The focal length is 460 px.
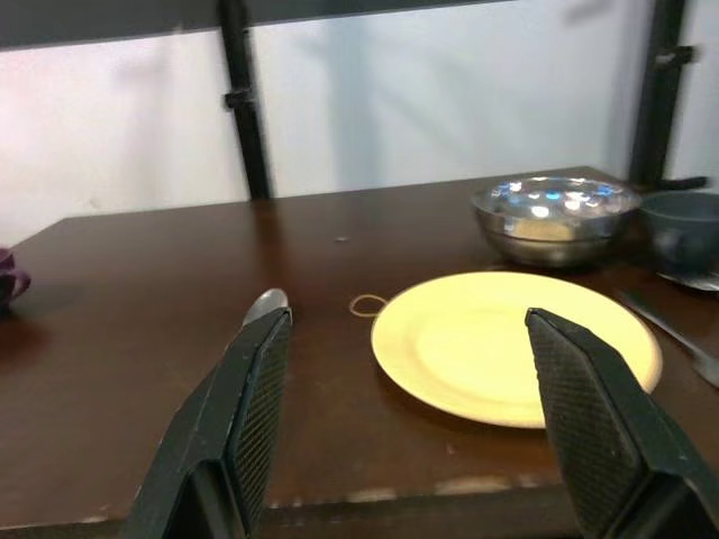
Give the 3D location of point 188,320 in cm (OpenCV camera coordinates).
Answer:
(-17.2, 5.8, 45.3)

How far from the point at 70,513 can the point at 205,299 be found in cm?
25.4

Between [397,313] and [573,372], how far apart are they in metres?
0.31

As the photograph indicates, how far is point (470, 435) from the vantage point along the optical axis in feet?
0.93

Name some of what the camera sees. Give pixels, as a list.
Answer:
- plate (510, 343)

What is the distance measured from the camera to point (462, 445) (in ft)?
0.91

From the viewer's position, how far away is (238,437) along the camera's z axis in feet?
0.23

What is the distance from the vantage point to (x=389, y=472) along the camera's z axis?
264 millimetres

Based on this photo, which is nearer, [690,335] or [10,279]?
[690,335]

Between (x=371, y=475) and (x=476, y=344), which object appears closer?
(x=371, y=475)

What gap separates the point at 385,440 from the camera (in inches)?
11.24

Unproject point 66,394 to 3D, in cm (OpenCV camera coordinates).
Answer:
(-23.5, 10.6, 36.2)

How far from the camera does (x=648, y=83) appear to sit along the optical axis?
89.2 cm

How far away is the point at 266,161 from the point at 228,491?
3.090ft

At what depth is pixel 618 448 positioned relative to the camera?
2.78 inches

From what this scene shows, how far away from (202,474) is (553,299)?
0.38 meters

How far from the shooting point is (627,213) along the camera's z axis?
1.443 ft

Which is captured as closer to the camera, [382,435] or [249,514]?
[249,514]
